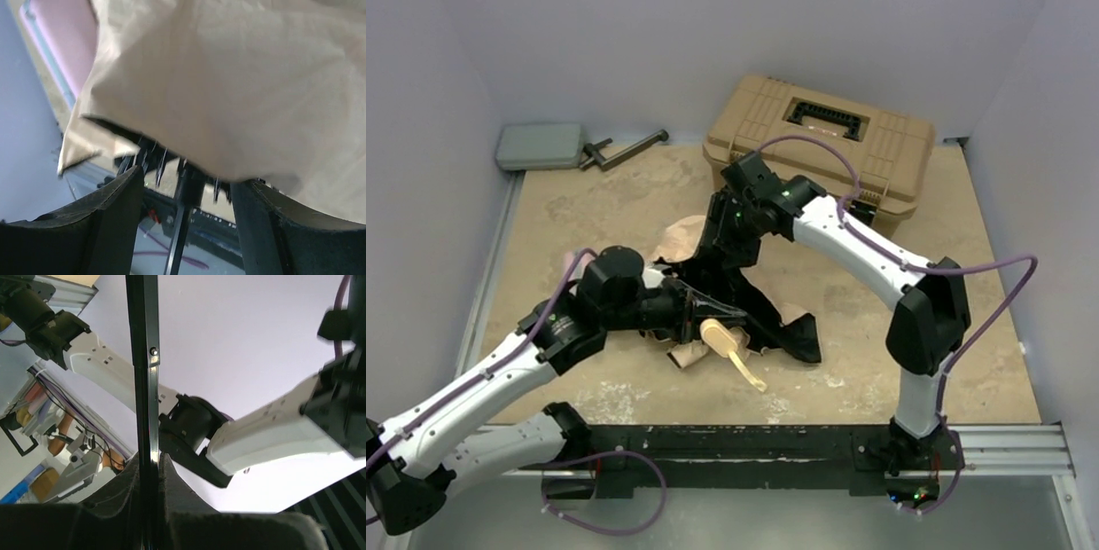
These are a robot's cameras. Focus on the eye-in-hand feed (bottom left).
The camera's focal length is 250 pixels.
the thin black shaft at (144, 389) observed depth (metres) ... 0.089
pixel (178, 485) z distance from camera (metres) ... 0.090
Distance (pixel (360, 519), the thin black shaft at (144, 389)) (metres) ... 2.389
line length pixel (178, 485) to pixel (336, 323) (metres) ... 0.168
